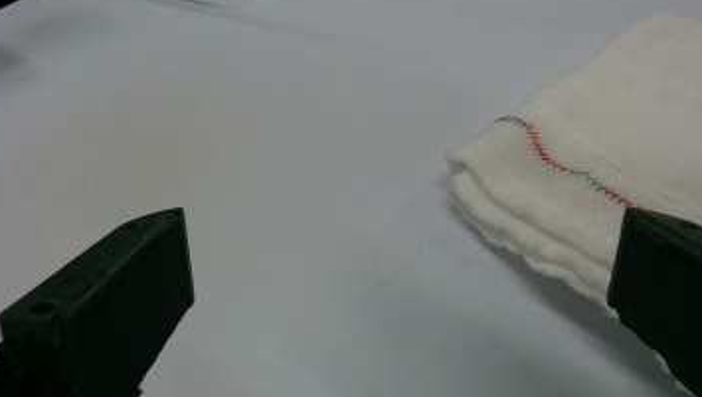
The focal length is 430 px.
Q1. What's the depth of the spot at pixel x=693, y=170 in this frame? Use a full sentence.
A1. In this image, the depth of the spot at pixel x=693, y=170 is roughly 6.1 inches.

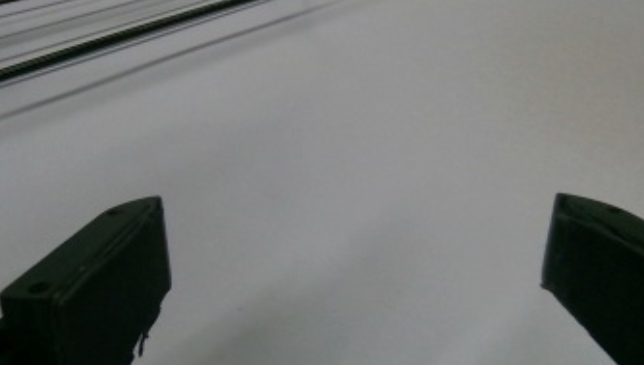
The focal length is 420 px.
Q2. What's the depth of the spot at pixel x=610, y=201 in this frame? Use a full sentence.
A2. In this image, the depth of the spot at pixel x=610, y=201 is roughly 7.3 inches.

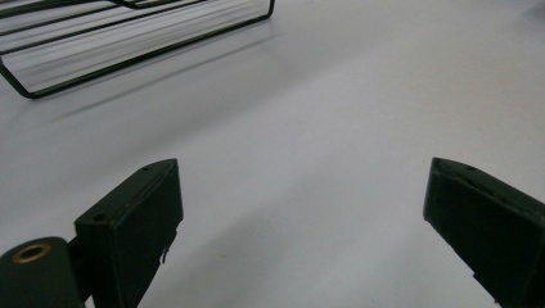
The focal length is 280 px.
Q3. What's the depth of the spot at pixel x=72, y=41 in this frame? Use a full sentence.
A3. In this image, the depth of the spot at pixel x=72, y=41 is roughly 8.4 inches.

